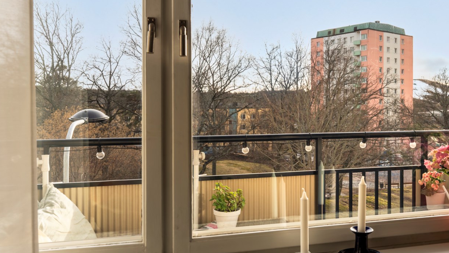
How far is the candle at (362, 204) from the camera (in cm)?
114.5
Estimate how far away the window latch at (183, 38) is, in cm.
105.0
